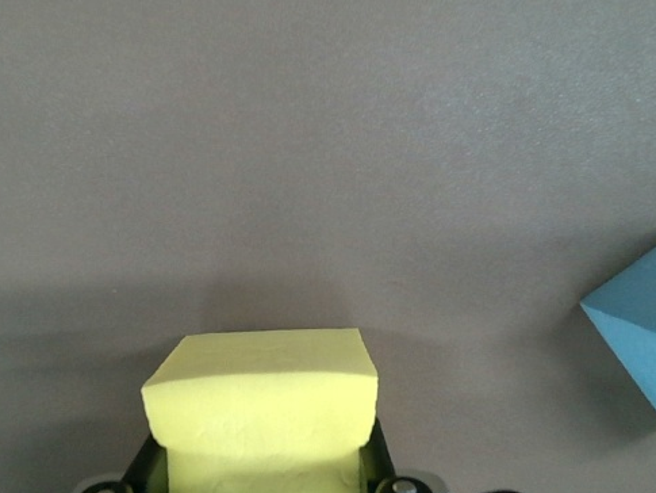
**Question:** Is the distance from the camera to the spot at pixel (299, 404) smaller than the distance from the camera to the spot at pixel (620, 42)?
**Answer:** Yes.

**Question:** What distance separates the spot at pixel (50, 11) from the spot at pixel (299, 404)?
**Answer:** ~0.17 m.

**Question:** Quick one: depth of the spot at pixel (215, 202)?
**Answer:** ~0.19 m.

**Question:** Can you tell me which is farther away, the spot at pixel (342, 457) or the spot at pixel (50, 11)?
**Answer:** The spot at pixel (50, 11).

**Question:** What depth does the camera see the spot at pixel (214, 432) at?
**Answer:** ~0.13 m.

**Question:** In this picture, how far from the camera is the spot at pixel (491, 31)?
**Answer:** ~0.19 m.

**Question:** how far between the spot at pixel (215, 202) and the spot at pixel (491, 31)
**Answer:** ~0.12 m.

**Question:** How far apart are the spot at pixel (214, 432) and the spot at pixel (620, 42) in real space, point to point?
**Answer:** ~0.19 m.

